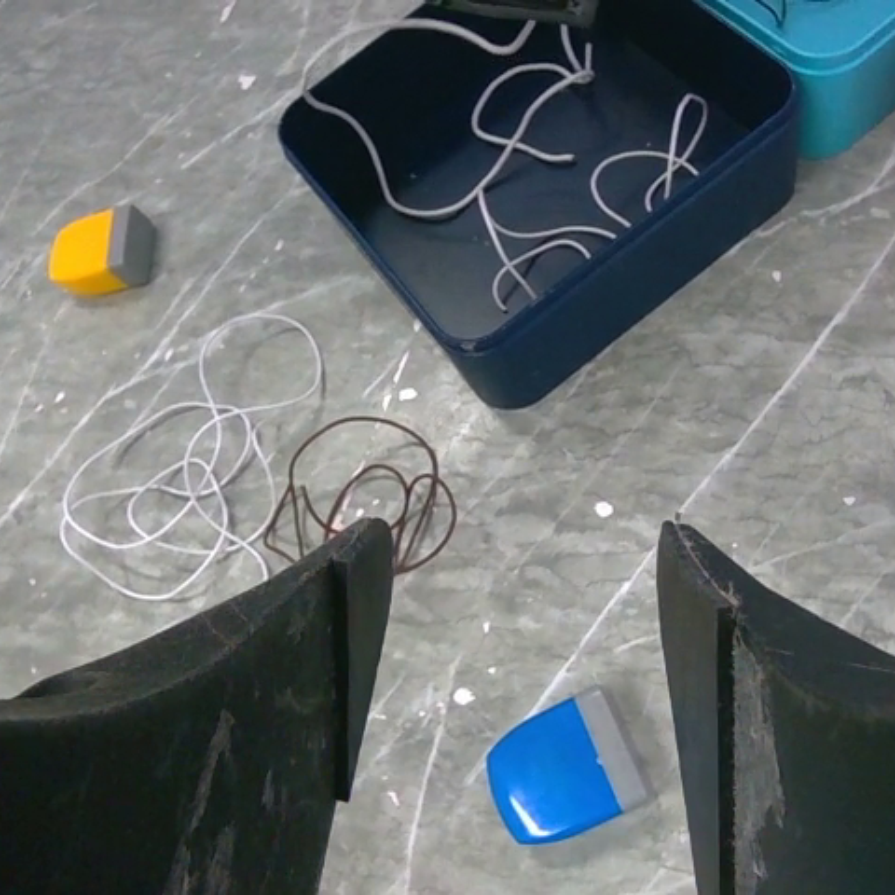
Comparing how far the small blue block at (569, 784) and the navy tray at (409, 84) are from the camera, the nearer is the small blue block.
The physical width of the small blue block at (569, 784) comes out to 0.051 m.
